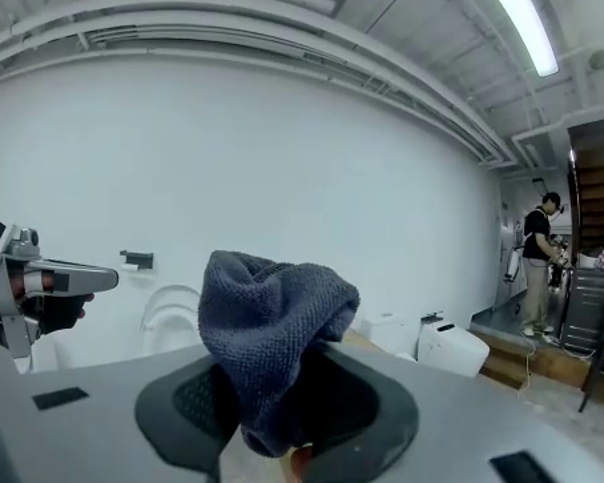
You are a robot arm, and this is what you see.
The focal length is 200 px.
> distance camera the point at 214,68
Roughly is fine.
1.02 m
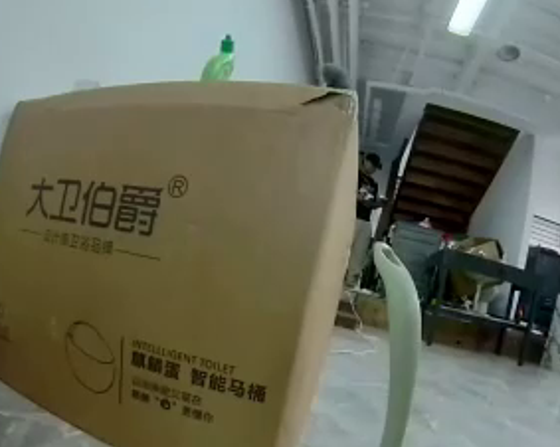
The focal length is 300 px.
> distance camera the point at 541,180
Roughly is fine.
3.00 m
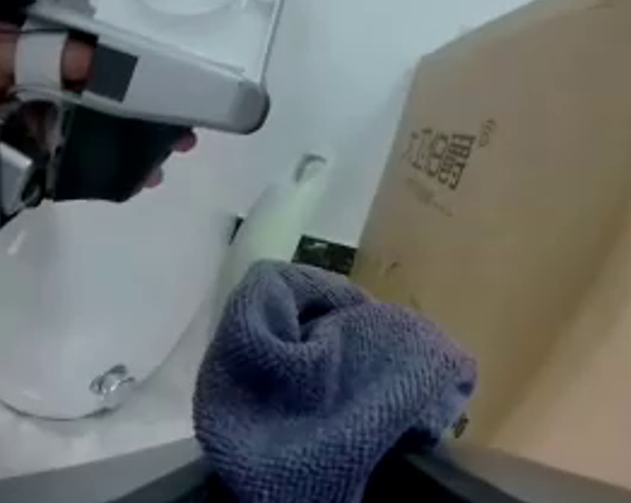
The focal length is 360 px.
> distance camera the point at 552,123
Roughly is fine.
0.28 m
